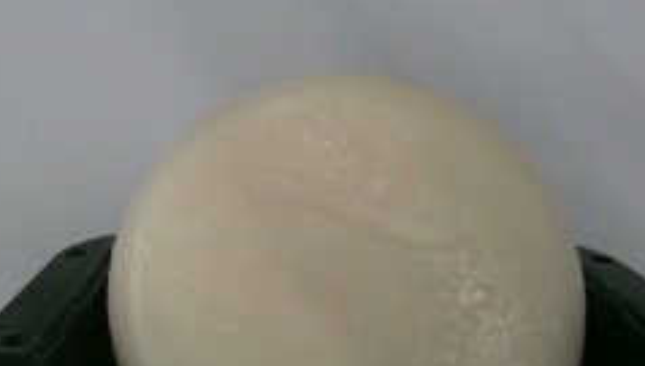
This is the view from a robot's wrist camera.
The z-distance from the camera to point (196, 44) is 12.5 cm.
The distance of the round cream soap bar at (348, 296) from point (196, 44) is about 7.7 cm.
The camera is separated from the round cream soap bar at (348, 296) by 6.9 cm.
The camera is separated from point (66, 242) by 11.1 cm.
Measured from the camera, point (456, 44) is 13.0 cm away.
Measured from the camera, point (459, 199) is 7.4 cm away.
